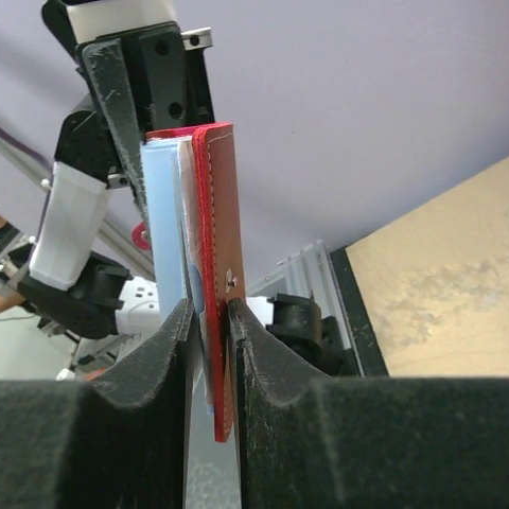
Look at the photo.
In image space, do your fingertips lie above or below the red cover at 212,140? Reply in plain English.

The fingertips appear below the red cover at 212,140 in the image.

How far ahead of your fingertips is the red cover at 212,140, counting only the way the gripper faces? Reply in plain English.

Only counting the approach direction, the red cover at 212,140 is forward of the fingertip plane by 2.8 cm.

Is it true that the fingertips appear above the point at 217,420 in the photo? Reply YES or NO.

YES.

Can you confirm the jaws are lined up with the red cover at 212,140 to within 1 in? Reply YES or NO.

NO

